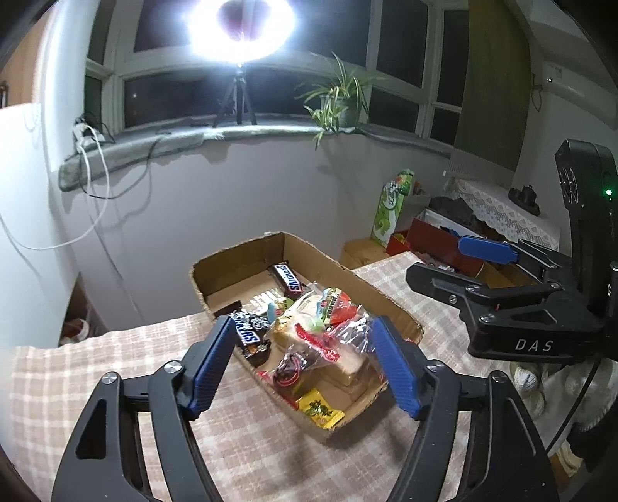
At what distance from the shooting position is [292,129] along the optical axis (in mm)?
576

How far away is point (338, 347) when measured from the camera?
0.742ft

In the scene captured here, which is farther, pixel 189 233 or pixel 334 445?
pixel 189 233

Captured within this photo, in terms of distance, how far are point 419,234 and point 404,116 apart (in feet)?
4.584

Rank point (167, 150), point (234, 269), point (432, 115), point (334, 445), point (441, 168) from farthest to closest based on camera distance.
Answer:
point (432, 115) → point (441, 168) → point (167, 150) → point (234, 269) → point (334, 445)

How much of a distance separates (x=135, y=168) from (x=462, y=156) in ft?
4.270

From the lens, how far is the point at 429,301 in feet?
1.134

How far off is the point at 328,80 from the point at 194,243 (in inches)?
49.96

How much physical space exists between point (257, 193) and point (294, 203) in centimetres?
12.7

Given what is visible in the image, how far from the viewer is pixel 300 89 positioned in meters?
1.141

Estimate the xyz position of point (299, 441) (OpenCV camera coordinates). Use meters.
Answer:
(-0.005, 0.175, 0.175)

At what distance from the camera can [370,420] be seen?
195 mm

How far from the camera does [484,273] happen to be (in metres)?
0.857

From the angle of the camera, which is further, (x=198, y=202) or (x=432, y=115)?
(x=432, y=115)

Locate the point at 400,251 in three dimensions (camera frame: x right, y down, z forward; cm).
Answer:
(34.9, -1.9, 81.7)

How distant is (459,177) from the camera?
979mm

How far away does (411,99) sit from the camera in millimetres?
1454
